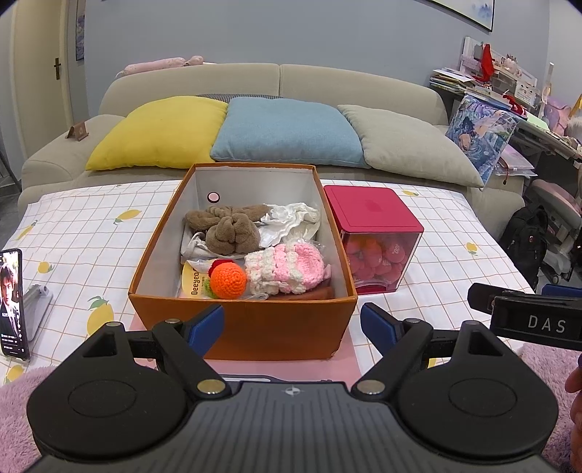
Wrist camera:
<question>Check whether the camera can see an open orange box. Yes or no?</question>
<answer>Yes.</answer>
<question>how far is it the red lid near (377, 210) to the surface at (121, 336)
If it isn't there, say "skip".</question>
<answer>~13.3 inches.</answer>
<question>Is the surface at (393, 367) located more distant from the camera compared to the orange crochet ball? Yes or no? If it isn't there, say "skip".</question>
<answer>No.</answer>
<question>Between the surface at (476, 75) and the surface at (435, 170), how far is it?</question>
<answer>~50.1 inches.</answer>
